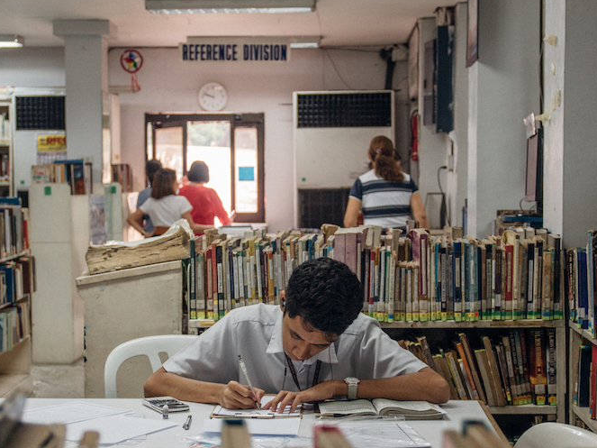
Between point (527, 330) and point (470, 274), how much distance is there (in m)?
0.42

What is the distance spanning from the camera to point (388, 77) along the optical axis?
9.80 metres

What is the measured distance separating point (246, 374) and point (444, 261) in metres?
1.39

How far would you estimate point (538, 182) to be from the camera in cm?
400

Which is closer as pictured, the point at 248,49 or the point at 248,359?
the point at 248,359

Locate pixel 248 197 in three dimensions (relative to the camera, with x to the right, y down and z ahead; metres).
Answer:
(-0.69, -0.36, 10.12)

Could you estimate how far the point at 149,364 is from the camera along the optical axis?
361cm

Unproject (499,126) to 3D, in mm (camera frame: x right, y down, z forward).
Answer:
(1359, -657, 4916)

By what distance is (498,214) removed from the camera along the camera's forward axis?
467 centimetres

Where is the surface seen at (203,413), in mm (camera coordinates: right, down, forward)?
(-294, 588, 2230)

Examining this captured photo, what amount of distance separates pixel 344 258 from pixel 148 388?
1368 millimetres

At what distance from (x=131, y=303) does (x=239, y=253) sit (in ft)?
2.08

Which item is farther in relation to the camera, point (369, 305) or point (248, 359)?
point (369, 305)

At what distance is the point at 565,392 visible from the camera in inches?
134

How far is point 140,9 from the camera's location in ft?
25.2

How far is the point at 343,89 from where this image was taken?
9859 mm

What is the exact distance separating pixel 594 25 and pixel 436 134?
194 inches

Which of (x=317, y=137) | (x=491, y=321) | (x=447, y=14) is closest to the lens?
(x=491, y=321)

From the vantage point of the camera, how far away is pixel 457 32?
7301mm

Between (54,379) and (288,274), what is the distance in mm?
3145

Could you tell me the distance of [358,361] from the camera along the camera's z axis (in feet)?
8.21

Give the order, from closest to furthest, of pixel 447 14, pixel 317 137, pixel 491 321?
1. pixel 491 321
2. pixel 447 14
3. pixel 317 137
